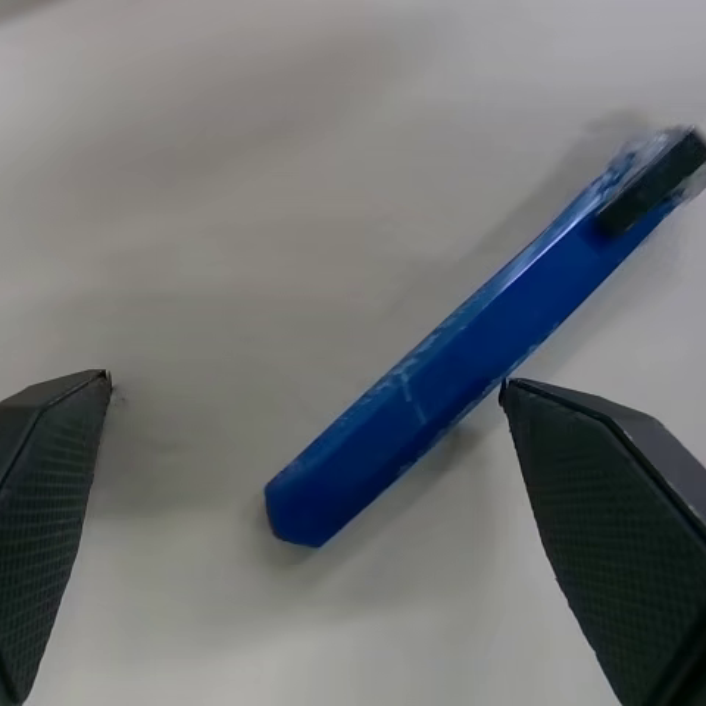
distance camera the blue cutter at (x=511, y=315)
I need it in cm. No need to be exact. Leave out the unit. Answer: 10
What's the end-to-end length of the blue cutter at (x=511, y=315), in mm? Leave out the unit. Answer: 100
